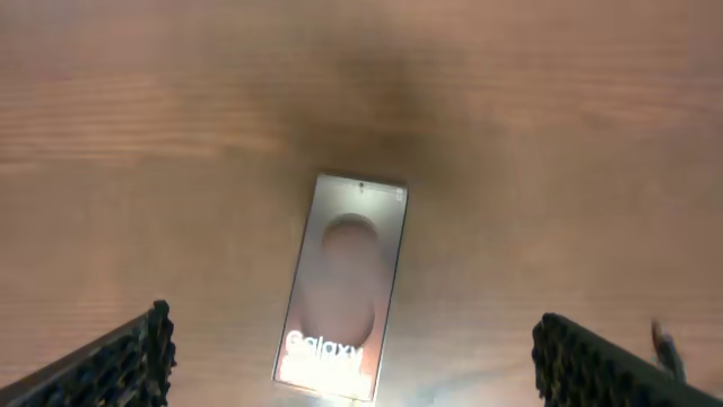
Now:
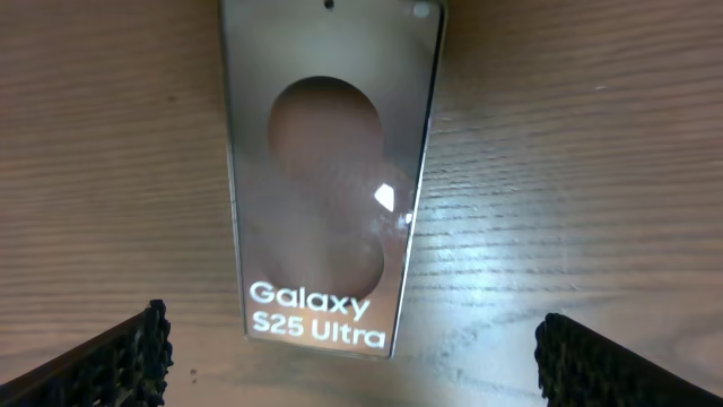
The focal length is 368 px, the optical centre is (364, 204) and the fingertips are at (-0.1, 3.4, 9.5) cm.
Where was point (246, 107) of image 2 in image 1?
[315, 222]
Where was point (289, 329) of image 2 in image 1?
[306, 371]
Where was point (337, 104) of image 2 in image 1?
[359, 232]
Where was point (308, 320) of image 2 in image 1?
[321, 363]
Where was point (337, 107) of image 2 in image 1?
[359, 234]
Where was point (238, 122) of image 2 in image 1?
[309, 229]
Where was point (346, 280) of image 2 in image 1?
[349, 333]
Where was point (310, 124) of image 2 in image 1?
[344, 238]
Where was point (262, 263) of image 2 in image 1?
[300, 318]
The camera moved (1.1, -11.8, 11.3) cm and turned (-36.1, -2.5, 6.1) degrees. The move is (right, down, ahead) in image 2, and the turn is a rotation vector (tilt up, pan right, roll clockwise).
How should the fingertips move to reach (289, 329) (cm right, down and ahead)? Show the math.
Match in image 1: (306, 371)
Lens distortion: small
Corrected for the turn = (306, 371) rotated by (36.1, 2.5, -6.1) degrees = (331, 132)
Disparity in y = 132 - 329 = -197 px
Pixels from centre = 132 - 204 = -72 px
Depth = (focal length * move down - pixels from centre * move ahead) / disparity = (368 * (-11.8) - (-72) * 11.3) / (-197) = (-4342.4 - (-813.6)) / (-197) = -3528.8 / (-197) = 17.9 cm
Right of the camera = (x - centre x) * depth / focal length = (289 - 364) * 17.9 / 368 = -3.6 cm
Down from the camera = (y - centre y) * depth / focal length = (329 - 204) * 17.9 / 368 = 6.1 cm
Offset = (right, down, depth) - fingertips = (-3.6, 6.1, 17.9) - (-0.1, 3.4, 9.5) = (-3.5, 2.7, 8.4) cm
Would the fingertips close on that exact spot? no
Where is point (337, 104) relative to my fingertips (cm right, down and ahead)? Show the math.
Match in image 1: (359, 232)
Lens distortion: small
Corrected for the turn = (359, 232) rotated by (36.1, 2.5, -6.1) degrees = (365, -24)
Disparity in y = -24 - 104 = -128 px
Pixels from centre = -24 - 204 = -228 px
Depth = (focal length * move down - pixels from centre * move ahead) / disparity = (368 * (-11.8) - (-228) * 11.3) / (-128) = (-4342.4 - (-2576.4)) / (-128) = -1766 / (-128) = 13.8 cm
Right of the camera = (x - centre x) * depth / focal length = (337 - 364) * 13.8 / 368 = -1.0 cm
Down from the camera = (y - centre y) * depth / focal length = (104 - 204) * 13.8 / 368 = -3.8 cm
Offset = (right, down, depth) - fingertips = (-1.0, -3.8, 13.8) - (-0.1, 3.4, 9.5) = (-0.9, -7.2, 4.3) cm
Would the fingertips close on that exact spot? no
